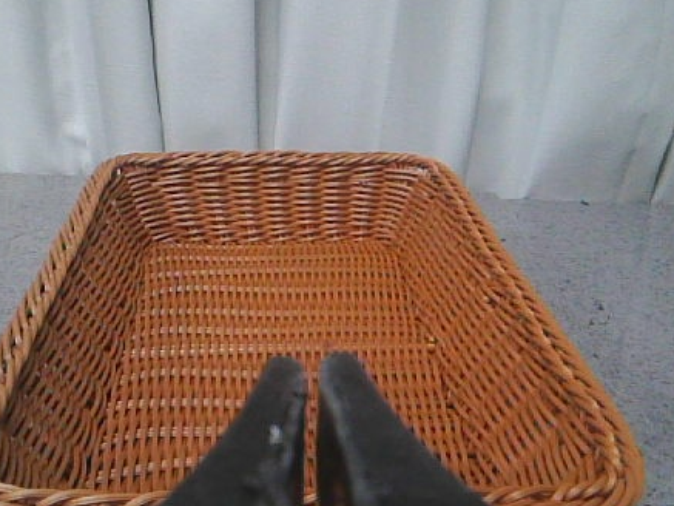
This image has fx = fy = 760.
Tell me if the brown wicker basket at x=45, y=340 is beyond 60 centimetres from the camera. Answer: no
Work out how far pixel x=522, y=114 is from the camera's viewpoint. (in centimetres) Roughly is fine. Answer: 66 centimetres
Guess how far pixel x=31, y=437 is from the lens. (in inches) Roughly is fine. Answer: 12 inches
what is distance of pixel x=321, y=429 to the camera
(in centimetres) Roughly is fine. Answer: 9 centimetres
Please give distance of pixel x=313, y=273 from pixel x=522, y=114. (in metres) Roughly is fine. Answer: 0.28 metres
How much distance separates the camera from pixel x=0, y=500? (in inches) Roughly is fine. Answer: 9 inches
